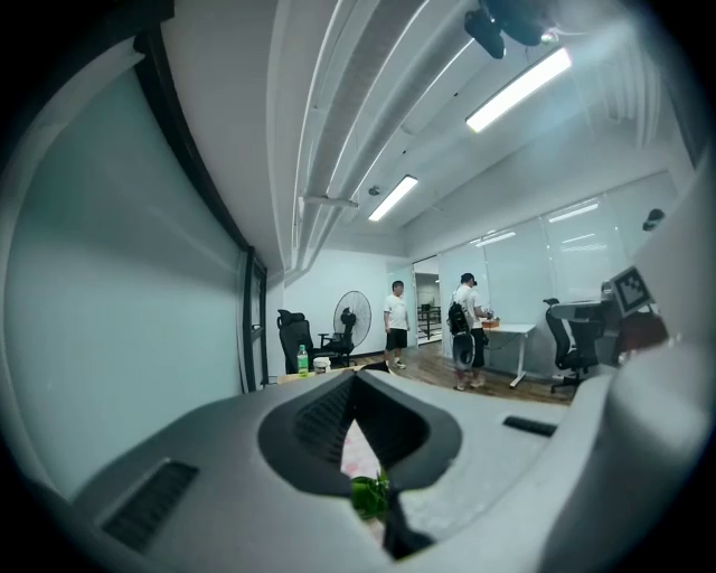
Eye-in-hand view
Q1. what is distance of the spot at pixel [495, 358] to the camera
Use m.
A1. Roughly 2.26 m from the viewpoint.

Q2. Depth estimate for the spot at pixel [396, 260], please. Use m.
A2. Estimated at 4.35 m.

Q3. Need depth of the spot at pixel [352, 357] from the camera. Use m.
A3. Its depth is about 3.59 m.

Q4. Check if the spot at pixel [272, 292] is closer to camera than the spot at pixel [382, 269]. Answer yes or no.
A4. Yes

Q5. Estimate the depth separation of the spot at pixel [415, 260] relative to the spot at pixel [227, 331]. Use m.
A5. It's 3.25 m deeper.

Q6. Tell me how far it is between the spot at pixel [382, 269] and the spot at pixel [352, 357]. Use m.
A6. About 2.21 m, straight-line.

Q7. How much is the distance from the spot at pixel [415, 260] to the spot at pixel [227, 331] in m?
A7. Straight line: 4.23 m.

